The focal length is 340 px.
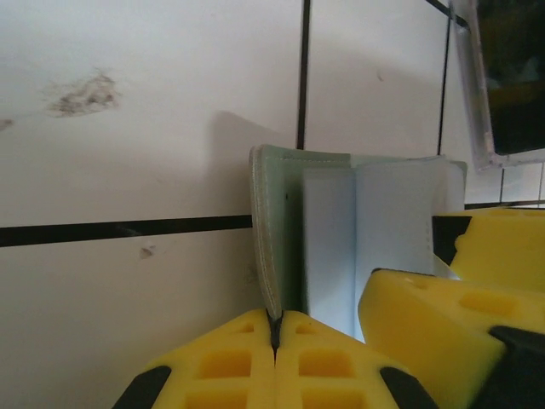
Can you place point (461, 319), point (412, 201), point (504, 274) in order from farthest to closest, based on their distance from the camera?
point (504, 274), point (412, 201), point (461, 319)

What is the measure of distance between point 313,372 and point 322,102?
0.087m

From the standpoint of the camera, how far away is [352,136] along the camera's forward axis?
13.1cm

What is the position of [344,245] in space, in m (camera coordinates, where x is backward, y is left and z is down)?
(-0.112, -0.024, 0.013)

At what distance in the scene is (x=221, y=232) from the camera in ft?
0.323

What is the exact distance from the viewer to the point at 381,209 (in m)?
0.111

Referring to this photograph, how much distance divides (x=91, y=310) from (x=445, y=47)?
19.2 centimetres

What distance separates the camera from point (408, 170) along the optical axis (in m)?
0.106

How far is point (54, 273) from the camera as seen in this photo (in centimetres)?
7.3

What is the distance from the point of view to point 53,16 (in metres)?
0.069

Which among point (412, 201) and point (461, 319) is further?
point (412, 201)

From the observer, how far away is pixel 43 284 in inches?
2.83

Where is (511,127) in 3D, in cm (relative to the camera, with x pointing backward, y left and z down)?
(-18.9, -13.6, -4.5)

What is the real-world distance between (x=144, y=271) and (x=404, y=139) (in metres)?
0.126

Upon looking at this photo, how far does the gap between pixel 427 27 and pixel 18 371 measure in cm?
19.5

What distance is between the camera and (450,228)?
143 mm

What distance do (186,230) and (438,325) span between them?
0.064m

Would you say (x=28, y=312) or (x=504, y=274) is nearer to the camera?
(x=28, y=312)

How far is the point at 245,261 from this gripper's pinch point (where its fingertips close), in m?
0.022

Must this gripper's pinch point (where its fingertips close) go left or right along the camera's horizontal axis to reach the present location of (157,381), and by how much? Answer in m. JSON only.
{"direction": "left", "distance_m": 0.021}

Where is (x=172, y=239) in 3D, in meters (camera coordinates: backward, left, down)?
(-0.089, 0.026, 0.009)

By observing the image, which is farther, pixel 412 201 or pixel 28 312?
pixel 412 201

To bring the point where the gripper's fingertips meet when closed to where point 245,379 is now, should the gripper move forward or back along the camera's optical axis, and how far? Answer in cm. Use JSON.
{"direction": "back", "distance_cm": 3.4}

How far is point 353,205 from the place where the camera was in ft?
0.374

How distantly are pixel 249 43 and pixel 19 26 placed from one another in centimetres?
5.5

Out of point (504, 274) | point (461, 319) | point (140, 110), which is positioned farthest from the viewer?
point (504, 274)

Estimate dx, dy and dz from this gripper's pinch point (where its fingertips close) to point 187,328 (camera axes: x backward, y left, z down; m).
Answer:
(-0.001, 0.025, 0.000)
